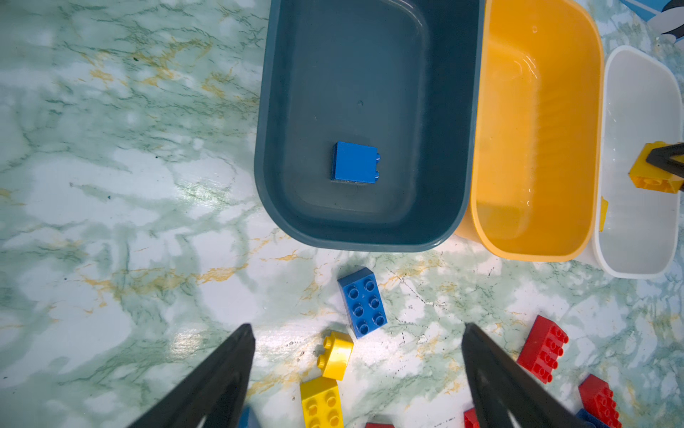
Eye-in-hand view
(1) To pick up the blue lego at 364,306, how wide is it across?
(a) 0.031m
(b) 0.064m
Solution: a
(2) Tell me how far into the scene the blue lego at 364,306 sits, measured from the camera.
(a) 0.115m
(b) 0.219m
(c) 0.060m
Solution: b
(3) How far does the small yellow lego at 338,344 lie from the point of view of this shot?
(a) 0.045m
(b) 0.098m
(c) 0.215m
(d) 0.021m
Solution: c
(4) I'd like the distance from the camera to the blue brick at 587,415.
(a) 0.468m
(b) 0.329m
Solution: b
